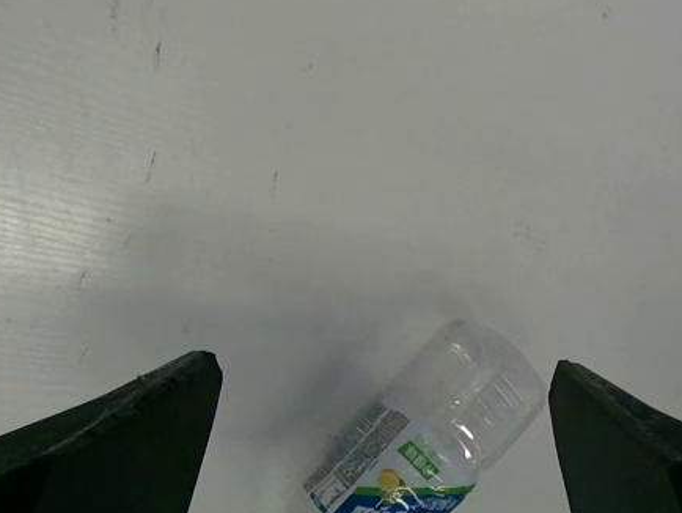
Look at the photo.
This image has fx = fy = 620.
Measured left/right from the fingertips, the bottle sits 3 mm to the right.
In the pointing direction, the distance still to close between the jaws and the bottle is 51 mm.
